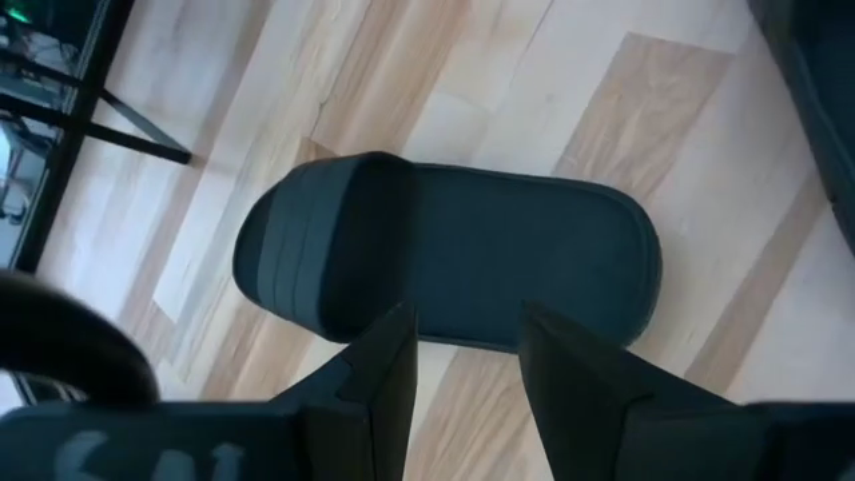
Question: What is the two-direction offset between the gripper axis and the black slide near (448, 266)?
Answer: left by 0.2 cm, down by 2.2 cm

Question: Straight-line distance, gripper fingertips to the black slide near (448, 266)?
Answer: 9.0 cm

